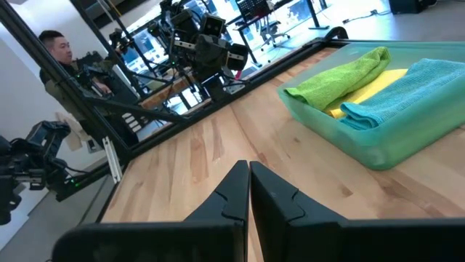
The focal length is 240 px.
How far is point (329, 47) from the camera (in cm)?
71.3
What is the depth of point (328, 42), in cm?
71.7
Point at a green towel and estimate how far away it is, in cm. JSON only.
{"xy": [338, 81], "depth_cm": 38.6}
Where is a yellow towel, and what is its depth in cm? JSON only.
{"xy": [389, 76], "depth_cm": 39.8}
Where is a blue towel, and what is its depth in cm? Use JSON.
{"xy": [368, 113], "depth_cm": 27.7}
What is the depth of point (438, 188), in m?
0.228
